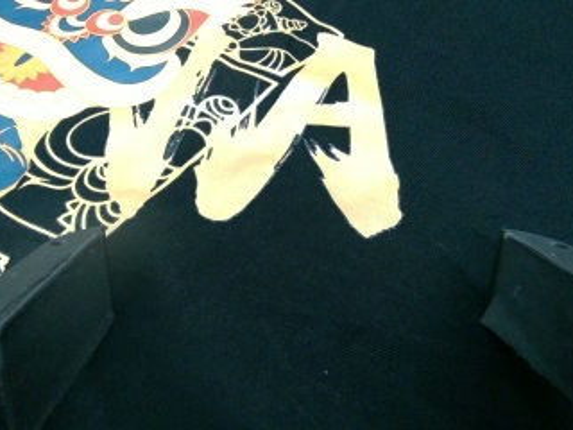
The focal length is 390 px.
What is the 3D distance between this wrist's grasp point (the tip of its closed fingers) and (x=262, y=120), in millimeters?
37

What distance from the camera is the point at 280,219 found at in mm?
104

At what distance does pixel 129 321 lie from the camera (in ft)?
0.290

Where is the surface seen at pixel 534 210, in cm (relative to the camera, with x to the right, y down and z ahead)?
(6.7, -0.1, 10.9)

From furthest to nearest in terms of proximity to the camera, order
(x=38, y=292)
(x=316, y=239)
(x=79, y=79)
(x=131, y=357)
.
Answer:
(x=79, y=79), (x=316, y=239), (x=131, y=357), (x=38, y=292)

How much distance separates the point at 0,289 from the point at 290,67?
0.105 m

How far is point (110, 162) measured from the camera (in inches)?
4.31

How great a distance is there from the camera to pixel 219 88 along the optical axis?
12.4cm

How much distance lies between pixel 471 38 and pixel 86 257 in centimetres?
14.0

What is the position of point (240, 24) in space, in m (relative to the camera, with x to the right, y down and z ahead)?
(-0.017, -0.068, 0.138)

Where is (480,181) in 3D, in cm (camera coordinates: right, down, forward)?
(5.4, -0.9, 11.2)

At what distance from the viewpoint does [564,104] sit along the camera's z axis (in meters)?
0.126

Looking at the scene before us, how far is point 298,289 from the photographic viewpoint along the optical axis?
0.095m

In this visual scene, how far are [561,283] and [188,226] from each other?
80 millimetres

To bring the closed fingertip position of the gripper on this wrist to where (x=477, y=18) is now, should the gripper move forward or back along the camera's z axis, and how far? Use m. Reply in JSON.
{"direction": "forward", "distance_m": 0.030}

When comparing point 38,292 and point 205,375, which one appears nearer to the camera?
point 38,292

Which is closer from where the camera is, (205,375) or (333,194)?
(205,375)

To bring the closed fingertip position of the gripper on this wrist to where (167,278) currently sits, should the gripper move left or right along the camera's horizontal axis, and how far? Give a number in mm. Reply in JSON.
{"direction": "left", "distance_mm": 31}

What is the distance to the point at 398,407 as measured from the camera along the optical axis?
0.278ft

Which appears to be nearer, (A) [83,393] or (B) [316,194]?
(A) [83,393]

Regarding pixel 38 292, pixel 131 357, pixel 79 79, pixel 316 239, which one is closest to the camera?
pixel 38 292

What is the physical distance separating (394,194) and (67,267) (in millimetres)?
82

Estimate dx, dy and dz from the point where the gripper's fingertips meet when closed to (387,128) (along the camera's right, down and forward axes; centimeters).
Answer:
(2.8, -3.3, 0.6)

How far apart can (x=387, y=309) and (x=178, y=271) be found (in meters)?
0.052

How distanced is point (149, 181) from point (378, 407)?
0.080 metres

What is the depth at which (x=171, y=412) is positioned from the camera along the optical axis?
0.082 meters

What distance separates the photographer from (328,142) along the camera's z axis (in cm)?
11.6
